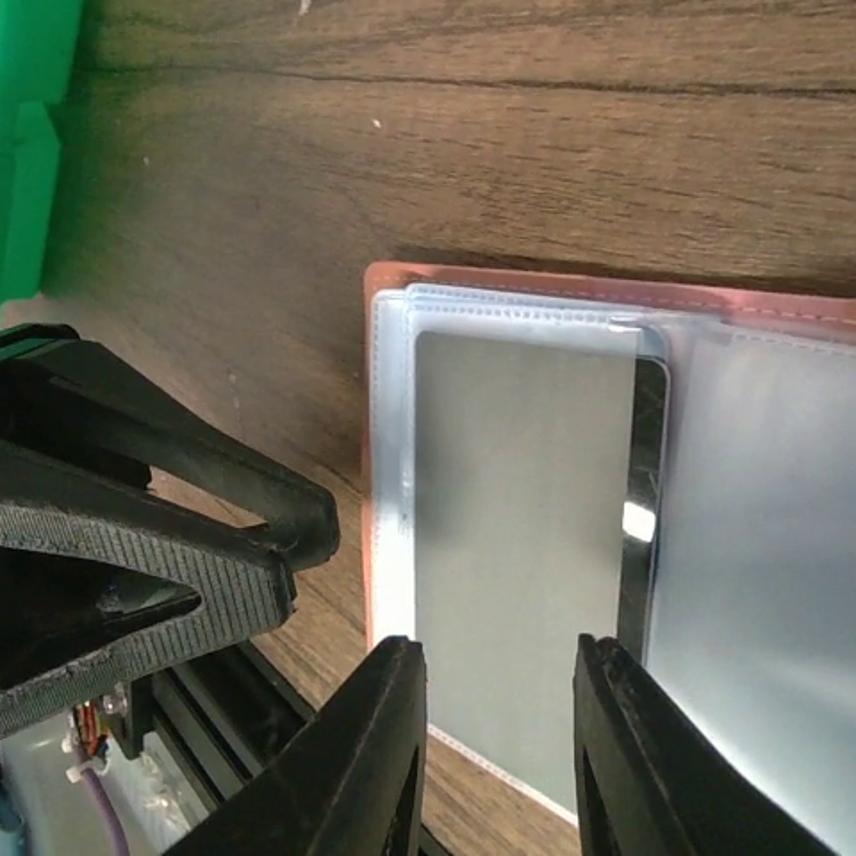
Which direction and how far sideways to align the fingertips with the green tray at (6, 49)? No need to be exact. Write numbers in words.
one hundred seventy-four millimetres to the left
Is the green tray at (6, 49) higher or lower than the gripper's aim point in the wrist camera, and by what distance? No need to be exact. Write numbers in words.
ninety millimetres up
